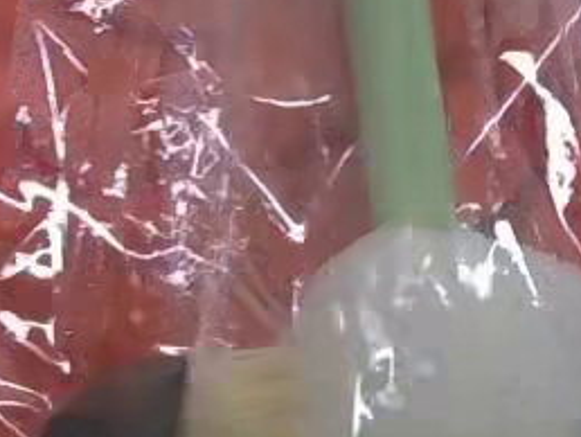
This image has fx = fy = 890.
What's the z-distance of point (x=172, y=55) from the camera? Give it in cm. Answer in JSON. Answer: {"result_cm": 12.2}
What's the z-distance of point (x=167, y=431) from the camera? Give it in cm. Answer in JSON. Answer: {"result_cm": 8.4}
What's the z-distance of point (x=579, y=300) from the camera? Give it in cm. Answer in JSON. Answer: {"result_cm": 9.2}
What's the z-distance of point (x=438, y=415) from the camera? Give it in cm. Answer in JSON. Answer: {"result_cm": 8.6}
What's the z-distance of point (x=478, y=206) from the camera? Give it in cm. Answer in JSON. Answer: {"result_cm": 10.8}
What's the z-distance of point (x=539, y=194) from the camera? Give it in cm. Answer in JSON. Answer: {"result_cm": 11.1}
